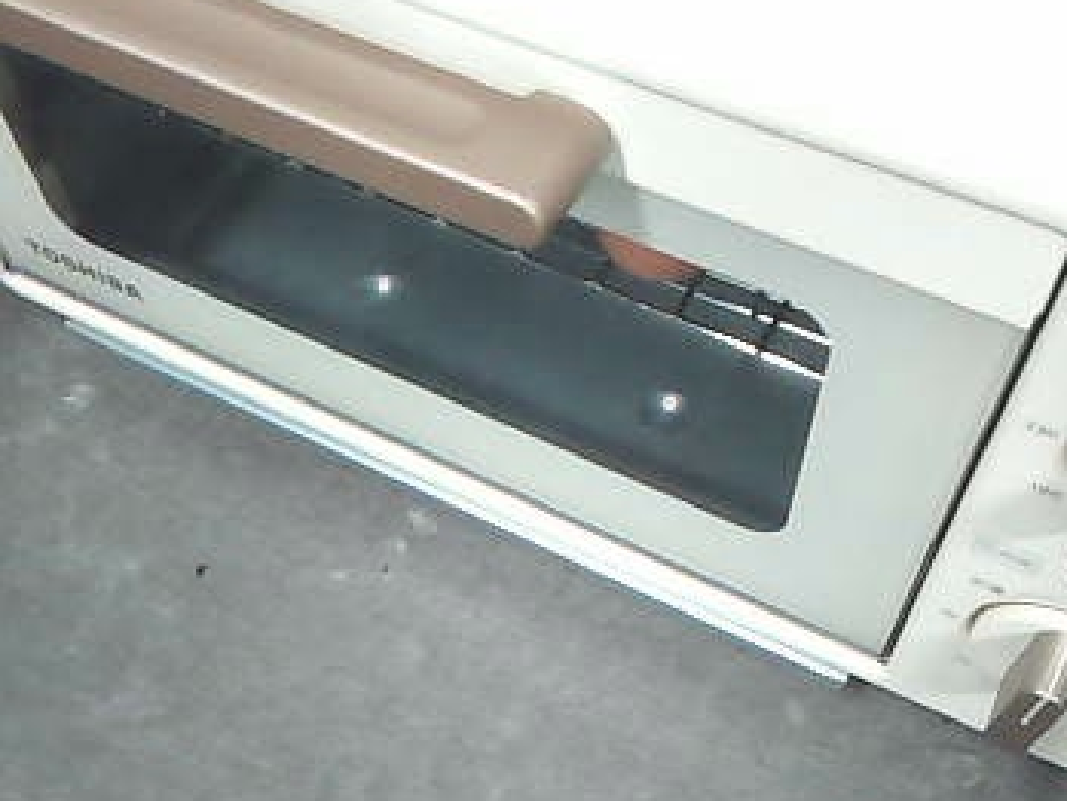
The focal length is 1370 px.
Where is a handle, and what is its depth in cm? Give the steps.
Position in the image: (496, 163)
Edge pixels: (240, 135), (287, 16)
Size in the image = sqrt((287 - 240)^2 + (135 - 16)^2) = 128 px
True size ≈ 2.4 cm
Distance = focal length * true size / size in the image = 1370 * 2.4 / 128 = 25.7 cm
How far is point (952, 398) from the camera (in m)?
0.26
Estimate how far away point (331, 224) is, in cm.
44.4
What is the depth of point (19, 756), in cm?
39.6
